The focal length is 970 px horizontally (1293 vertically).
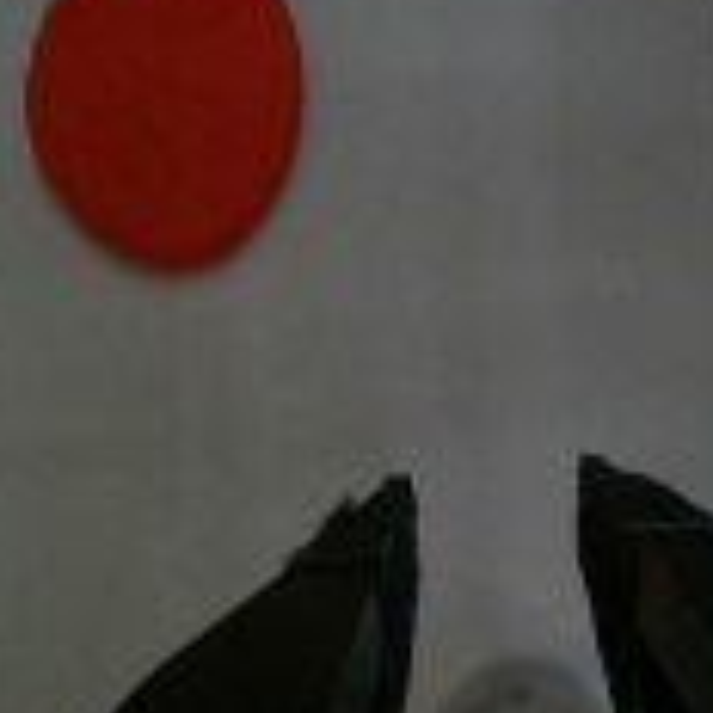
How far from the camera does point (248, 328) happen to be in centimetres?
27.2

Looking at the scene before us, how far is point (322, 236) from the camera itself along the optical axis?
27.1 centimetres

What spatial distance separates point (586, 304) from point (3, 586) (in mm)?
172

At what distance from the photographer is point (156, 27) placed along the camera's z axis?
27.1 cm

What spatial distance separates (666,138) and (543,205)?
0.04m

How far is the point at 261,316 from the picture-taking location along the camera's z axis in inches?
10.68

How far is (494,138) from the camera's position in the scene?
0.875ft

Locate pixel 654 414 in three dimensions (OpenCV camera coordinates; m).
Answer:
(0.083, 0.012, 0.260)

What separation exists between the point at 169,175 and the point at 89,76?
30 mm

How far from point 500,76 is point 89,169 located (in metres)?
0.12

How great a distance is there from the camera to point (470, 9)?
0.27 meters

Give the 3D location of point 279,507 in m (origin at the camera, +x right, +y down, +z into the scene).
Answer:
(-0.021, 0.031, 0.269)

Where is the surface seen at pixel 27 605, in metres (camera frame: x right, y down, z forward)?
(-0.091, 0.052, 0.273)

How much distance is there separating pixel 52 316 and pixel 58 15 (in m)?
0.06

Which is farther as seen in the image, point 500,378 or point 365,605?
point 500,378

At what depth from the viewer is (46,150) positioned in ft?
0.89

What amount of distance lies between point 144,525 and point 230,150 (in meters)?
0.08

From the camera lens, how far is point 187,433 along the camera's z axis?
0.27 metres

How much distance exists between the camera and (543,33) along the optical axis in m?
0.27
